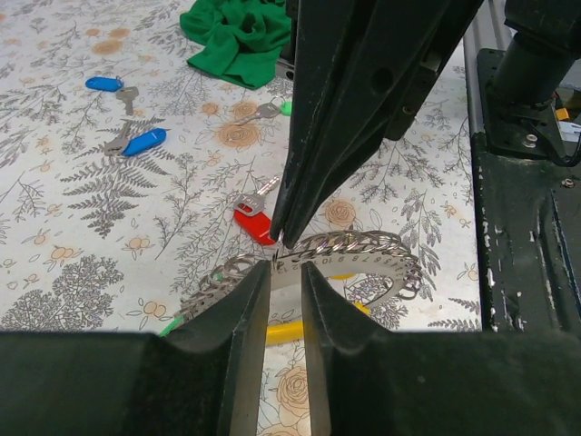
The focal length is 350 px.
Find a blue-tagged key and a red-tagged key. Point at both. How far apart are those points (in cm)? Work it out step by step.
Blue-tagged key: at (102, 84), depth ≈ 41.2 cm
Red-tagged key: at (257, 224), depth ≈ 29.1 cm
Gap across the image ≈ 25.6 cm
Depth gap = 41.2 - 29.1 = 12.1 cm
Distance = √(gap across the image² + depth gap²) = √(25.6² + 12.1²) = 28.3 cm
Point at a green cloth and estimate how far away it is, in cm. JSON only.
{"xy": [245, 34], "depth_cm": 43.8}
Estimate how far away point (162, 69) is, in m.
0.44
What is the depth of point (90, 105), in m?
0.39
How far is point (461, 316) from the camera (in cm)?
24.8
